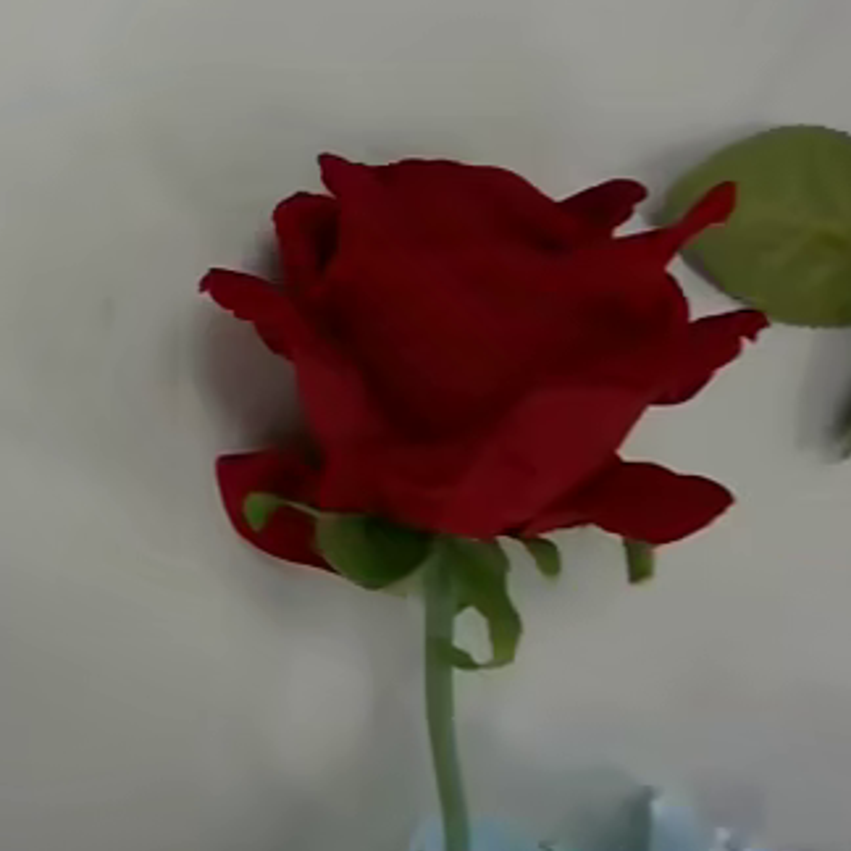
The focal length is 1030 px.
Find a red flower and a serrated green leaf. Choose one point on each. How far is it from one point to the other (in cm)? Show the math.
Red flower: pixel (424, 342), depth ≈ 14.4 cm
Serrated green leaf: pixel (815, 227), depth ≈ 22.5 cm
Offset in the image plane ≈ 10.0 cm
Depth offset = 22.5 − 14.4 = 8.1 cm
Total distance = √(offset in the image plane² + depth offset²) = √(10.0² + 8.1²) = 12.9 cm
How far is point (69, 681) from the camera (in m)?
0.201
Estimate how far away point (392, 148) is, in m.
0.202
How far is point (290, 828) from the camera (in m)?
0.219
